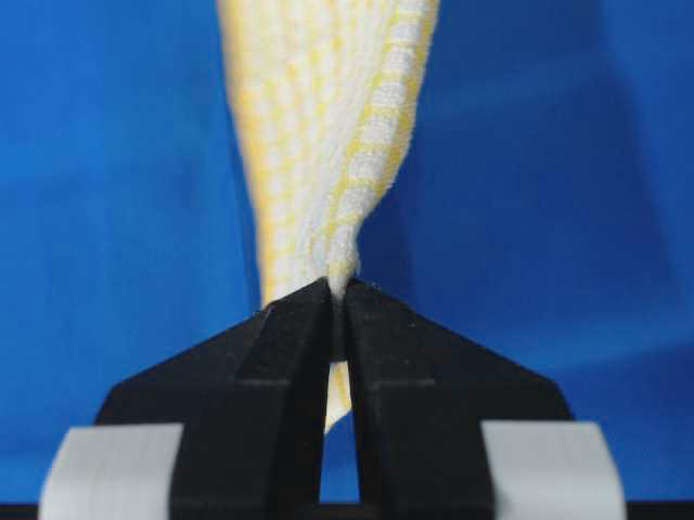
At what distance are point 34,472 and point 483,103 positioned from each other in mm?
253

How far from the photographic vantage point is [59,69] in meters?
0.353

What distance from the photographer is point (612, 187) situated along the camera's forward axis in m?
0.297

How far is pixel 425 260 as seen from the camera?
0.984 ft

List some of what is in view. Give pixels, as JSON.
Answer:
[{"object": "towel", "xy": [325, 141]}]

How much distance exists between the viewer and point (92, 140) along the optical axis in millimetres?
338

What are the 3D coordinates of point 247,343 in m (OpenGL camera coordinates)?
(-0.014, -0.011, -0.105)

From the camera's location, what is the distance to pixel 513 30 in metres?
0.323

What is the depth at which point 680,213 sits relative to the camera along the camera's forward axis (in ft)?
0.950

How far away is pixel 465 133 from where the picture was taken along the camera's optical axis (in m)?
0.311

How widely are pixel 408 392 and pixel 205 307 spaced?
0.231m

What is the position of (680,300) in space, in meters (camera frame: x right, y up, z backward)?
(0.134, -0.012, -0.278)

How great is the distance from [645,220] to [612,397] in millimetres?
76

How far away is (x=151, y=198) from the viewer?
12.78 inches

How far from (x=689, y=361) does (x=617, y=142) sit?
9.6 centimetres
